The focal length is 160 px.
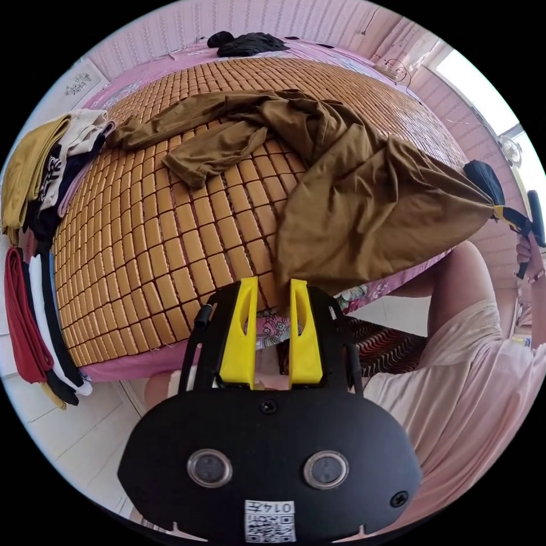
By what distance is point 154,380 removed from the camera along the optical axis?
19.4 cm

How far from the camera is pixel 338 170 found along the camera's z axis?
209 mm

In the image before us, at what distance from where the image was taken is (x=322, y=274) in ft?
0.653

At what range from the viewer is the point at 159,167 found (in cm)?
19.5

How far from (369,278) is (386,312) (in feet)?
3.085

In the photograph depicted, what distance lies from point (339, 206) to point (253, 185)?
4.90 inches

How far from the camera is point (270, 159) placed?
21.6 centimetres

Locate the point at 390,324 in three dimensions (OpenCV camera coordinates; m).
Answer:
(0.782, 0.336, 0.888)

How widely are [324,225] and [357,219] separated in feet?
0.184

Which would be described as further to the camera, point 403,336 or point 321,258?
point 403,336

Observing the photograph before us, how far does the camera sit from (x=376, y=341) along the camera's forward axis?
0.386 m

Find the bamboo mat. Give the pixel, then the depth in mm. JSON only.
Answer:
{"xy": [151, 237], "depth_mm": 187}

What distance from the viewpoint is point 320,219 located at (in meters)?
0.209

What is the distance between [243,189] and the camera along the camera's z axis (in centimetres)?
20.6

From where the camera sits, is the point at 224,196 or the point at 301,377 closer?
the point at 301,377

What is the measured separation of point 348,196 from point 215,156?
0.678ft

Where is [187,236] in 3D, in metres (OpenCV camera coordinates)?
(-0.110, -0.047, 0.194)

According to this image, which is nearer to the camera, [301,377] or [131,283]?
[301,377]
